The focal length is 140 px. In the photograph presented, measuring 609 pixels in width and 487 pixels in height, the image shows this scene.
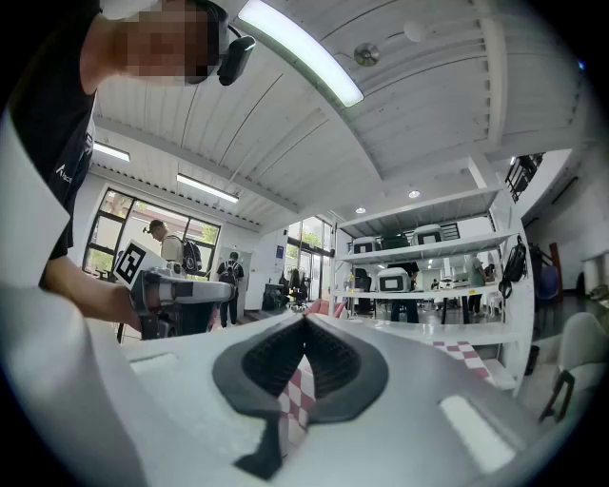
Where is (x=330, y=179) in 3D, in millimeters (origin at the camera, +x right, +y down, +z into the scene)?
(449, -1147, 2449)

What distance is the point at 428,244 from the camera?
1061 millimetres

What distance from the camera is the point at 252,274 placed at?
3.935m

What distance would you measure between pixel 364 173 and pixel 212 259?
4.387m

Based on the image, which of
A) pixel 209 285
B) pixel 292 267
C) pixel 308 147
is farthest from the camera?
pixel 292 267

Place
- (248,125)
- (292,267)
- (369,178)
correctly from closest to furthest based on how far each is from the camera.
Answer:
(248,125), (369,178), (292,267)

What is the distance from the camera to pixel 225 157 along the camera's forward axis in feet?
6.600

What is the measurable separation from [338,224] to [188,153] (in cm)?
268.3

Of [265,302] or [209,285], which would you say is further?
[265,302]

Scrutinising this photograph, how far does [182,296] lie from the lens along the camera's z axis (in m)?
0.150

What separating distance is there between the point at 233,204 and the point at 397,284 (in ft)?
12.500

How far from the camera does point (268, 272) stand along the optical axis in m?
4.695

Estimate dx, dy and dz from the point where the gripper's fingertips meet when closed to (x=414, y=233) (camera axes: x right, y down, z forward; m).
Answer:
(1.158, -0.151, 1.203)

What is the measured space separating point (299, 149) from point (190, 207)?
10.831 ft

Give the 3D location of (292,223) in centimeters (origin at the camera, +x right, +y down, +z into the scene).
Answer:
(-35.0, -52.3, 377.3)

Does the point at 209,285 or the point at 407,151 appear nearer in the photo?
the point at 209,285

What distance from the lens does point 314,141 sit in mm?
1745

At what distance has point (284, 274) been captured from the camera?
5.127 meters

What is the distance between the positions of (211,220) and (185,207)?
848 mm

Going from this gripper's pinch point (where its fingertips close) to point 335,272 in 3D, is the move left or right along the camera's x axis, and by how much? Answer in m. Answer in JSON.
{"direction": "right", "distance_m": 0.370}

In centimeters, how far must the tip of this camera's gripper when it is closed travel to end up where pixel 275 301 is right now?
470.7

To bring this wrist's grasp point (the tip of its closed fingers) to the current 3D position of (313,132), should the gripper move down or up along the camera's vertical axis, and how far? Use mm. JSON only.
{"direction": "up", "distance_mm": 1503}

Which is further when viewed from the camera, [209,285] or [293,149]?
[293,149]

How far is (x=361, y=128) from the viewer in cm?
148.0

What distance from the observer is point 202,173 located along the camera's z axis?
2.358 m

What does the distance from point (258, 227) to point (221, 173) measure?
250.4cm

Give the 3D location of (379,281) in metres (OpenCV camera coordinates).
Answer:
(0.765, 0.400, 1.376)
